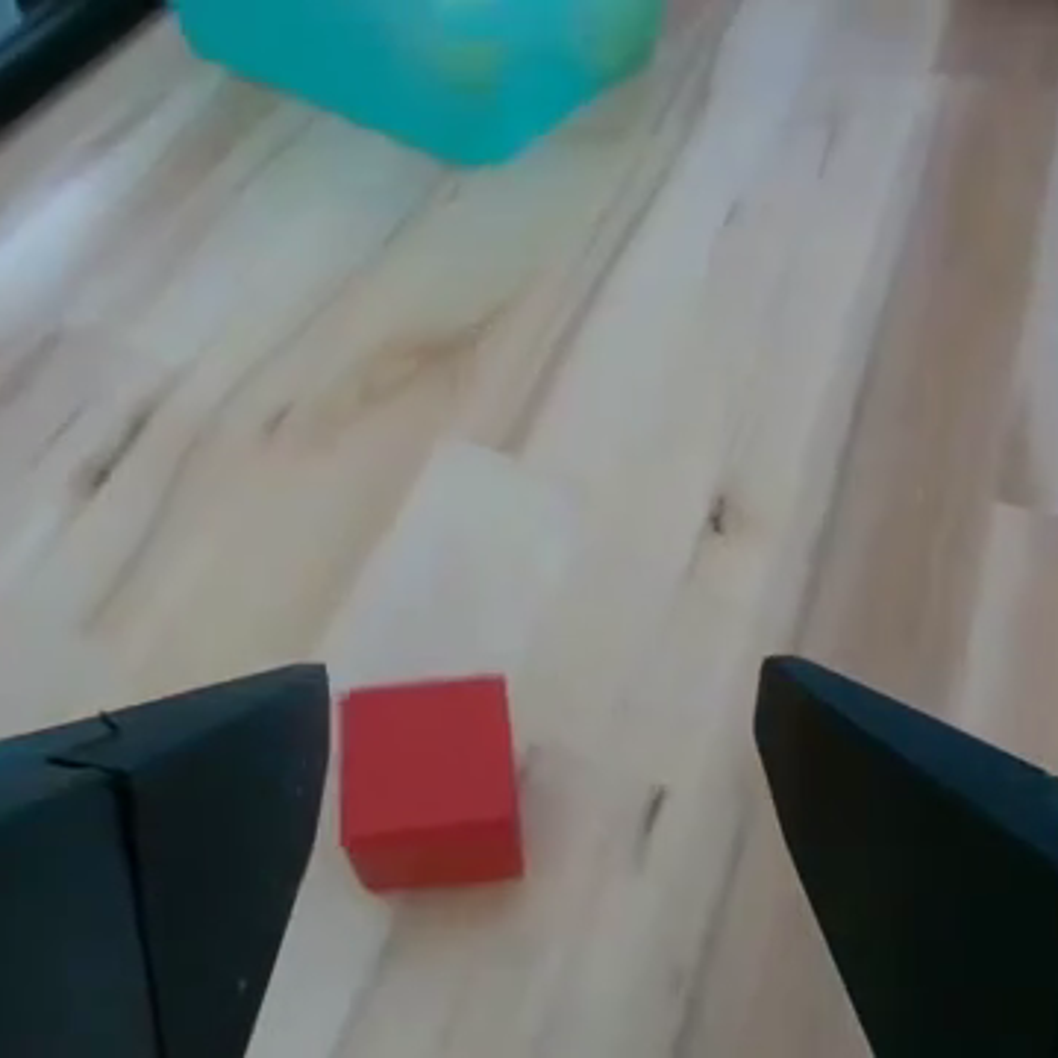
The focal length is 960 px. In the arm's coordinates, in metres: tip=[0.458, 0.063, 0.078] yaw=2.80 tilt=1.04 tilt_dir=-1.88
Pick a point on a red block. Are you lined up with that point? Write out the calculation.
Red block: pixel (427, 765)
Spot straight below the gripper: (536, 932)
Gap right in the image: about -0.017 m
Gap up in the image: about 0.019 m
Image right, in the arm's axes = (cos(yaw), sin(yaw)) = (cos(2.80), sin(2.80)) = (-0.942, 0.335)
Image up, in the arm's axes = (-sin(yaw), cos(yaw)) = (-0.335, -0.942)
Move = gap right * image right + gap up * image up = -0.017 * (-0.942, 0.335) + 0.019 * (-0.335, -0.942) = (0.010, -0.024) m
Target = tip + move = (0.458, 0.063) + (0.010, -0.024) = (0.468, 0.039) m
Length of the move = sqrt(0.010^2 + (-0.024)^2) = 0.026 m
Lined up (within 0.02 m)? 0.026 >= 0.02, so no
